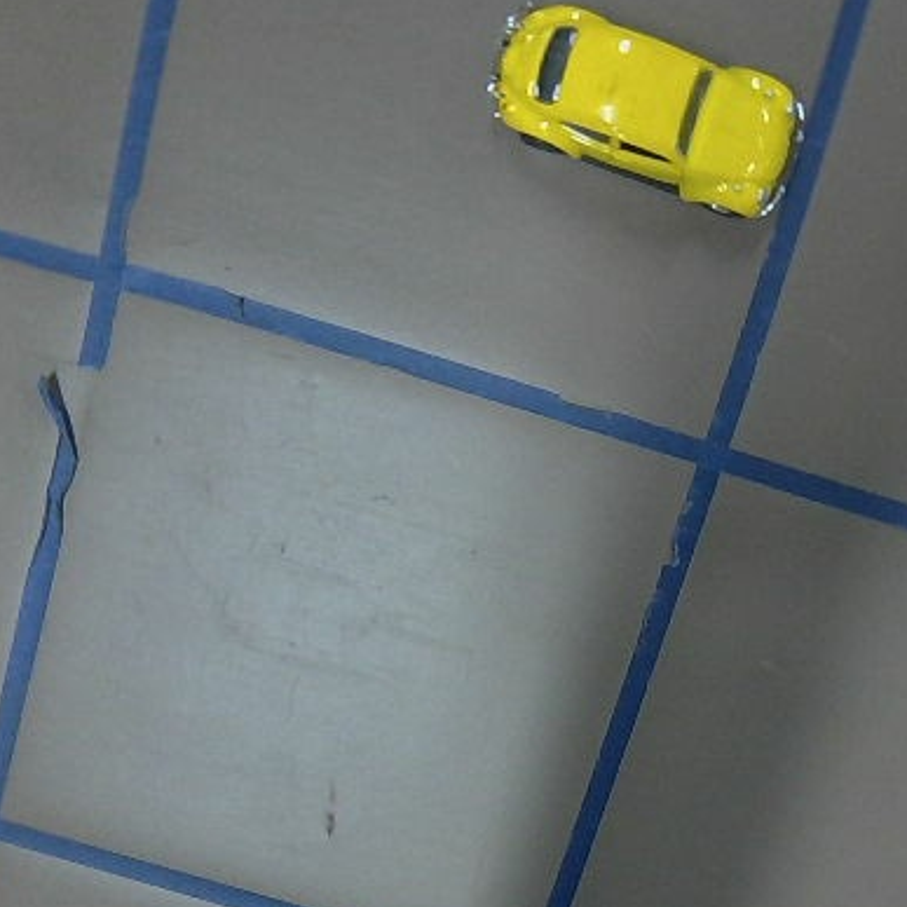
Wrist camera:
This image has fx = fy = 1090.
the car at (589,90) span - 11.0 centimetres
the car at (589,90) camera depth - 37.3 centimetres
